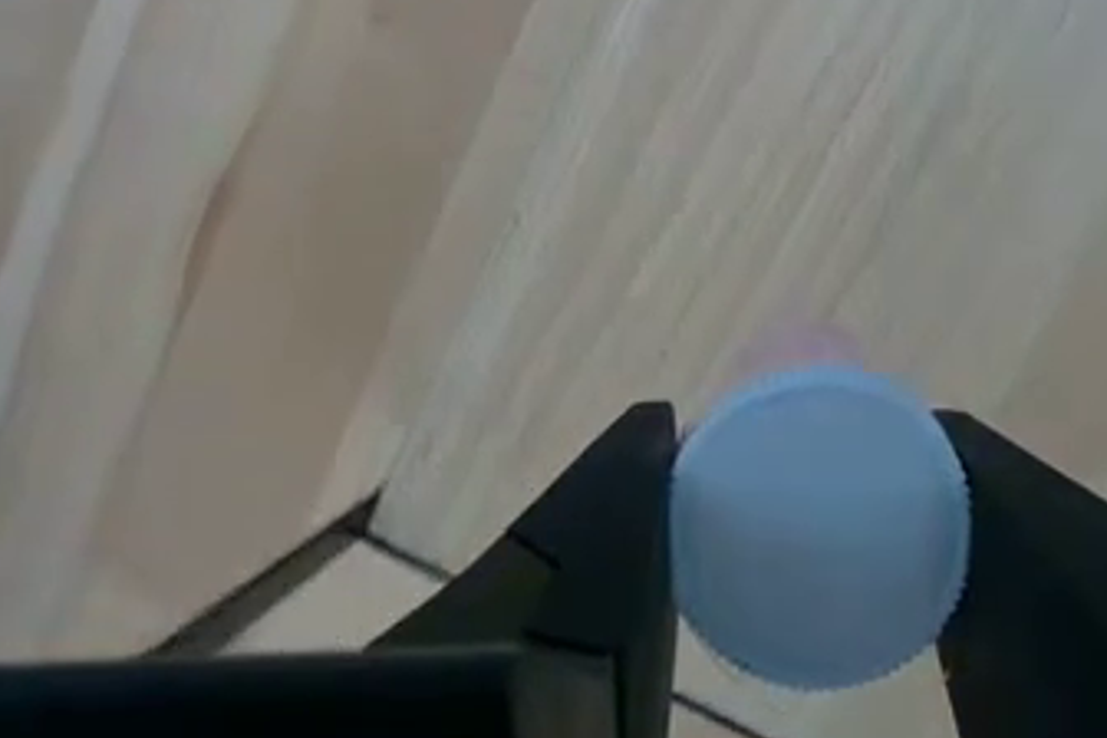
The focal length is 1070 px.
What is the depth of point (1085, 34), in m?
0.180
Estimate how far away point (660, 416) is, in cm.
10.6
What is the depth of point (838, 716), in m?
0.199
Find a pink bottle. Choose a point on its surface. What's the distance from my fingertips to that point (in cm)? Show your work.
Where the fingertips would meet: at (813, 478), depth ≈ 11.0 cm
Pink bottle: at (818, 525), depth ≈ 9.0 cm
Forward = object depth - fingertip depth = 9.0 - 11.0 = -2.0 cm
Right of the fingertips ≈ -0.1 cm
Down from the fingertips ≈ 0.1 cm
Straight-line distance = sqrt(forward^2 + right^2 + down^2) = sqrt((-2.0)^2 + (-0.1)^2 + 0.1^2) = 2.0 cm
